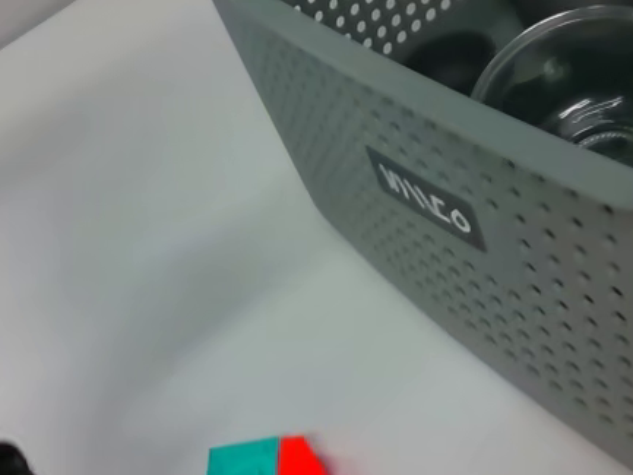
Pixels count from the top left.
depth from camera for the surface at column 79, row 94
(in cm)
62.0 centimetres

Seen from the camera, which is farther off, the surface at column 220, row 433 or the surface at column 215, row 276?
The surface at column 215, row 276

What distance separates the surface at column 25, row 168 from the camera (cm)?
57.8 centimetres

In this picture, how far from the camera is the surface at column 107, row 396 (cm)?
41.4 centimetres

distance camera the surface at column 497, row 142
(in cm)
21.2 centimetres

Tell me how far into the scene the surface at column 399, row 360 sits, measured from the camera. (in cm)
37.1 centimetres

Can you measure the surface at column 215, row 276 to the surface at column 399, row 360 (cm)?
11.7 centimetres

How far apart are the surface at column 220, row 433 and the surface at column 497, row 142 in real space, point to point (cm)?
21.4 centimetres

